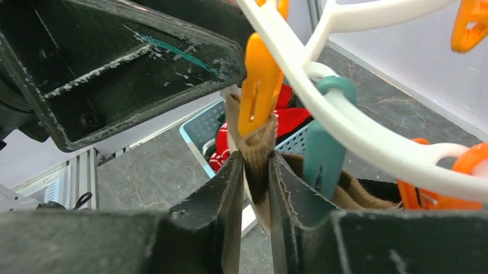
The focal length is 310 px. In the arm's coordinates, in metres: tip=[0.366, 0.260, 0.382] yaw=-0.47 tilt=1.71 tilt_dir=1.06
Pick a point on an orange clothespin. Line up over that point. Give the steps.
Orange clothespin: pixel (261, 85)
Going straight down, the gripper lands at: (255, 156)
Error right in the picture ≈ 0.013 m
Error up in the picture ≈ -0.004 m
Picture right, in the arm's axes = (cos(yaw), sin(yaw)) = (cos(-0.47), sin(-0.47)) = (0.892, -0.453)
Picture up, in the arm's axes = (-sin(yaw), cos(yaw)) = (0.453, 0.892)
Move = error right × picture right + error up × picture up = 0.013 × (0.892, -0.453) + (-0.004) × (0.453, 0.892) = (0.010, -0.009) m
New position = tip + move = (0.366, 0.260) + (0.010, -0.009) = (0.376, 0.251) m
Length of the move = √(0.010² + (-0.009)²) = 0.013 m
Lined up to begin with (within 0.02 m)? 0.013 < 0.02, so yes
